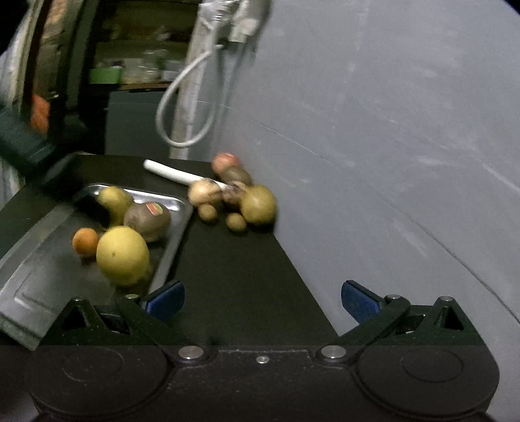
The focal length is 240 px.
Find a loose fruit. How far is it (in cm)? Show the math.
Pixel: (258, 204)
Opposite edges: (241, 203), (277, 206)
Span in pixels = √((277 − 241)² + (206 − 203)²) = 36 px
Physical span ≈ 5.4 cm
Distance from the camera = focal length × physical span ÷ span in pixels = 240 × 5.4 ÷ 36 = 36.0 cm
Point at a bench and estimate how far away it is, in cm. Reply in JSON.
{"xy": [233, 260], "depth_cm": 30.2}
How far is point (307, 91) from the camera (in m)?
0.303
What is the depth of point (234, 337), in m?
0.206
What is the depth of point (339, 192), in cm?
25.4
